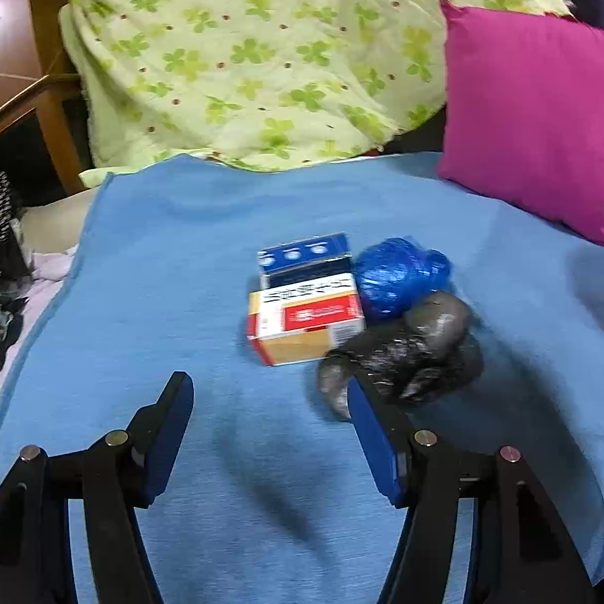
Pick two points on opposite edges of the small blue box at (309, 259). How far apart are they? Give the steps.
Real size ≈ 8.1 cm
Endpoints: (260, 269), (350, 251)
Apparent size = √((350 - 260)² + (269 - 251)²) = 92 px
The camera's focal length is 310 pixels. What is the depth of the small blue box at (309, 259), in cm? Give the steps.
Depth = focal length · real size / apparent size = 310 · 8.1 / 92 = 27.3 cm
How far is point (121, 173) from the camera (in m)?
0.608
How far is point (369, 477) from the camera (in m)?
0.163
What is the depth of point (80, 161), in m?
0.778
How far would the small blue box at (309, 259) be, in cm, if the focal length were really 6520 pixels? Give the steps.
Depth = focal length · real size / apparent size = 6520 · 8.1 / 92 = 574.0 cm
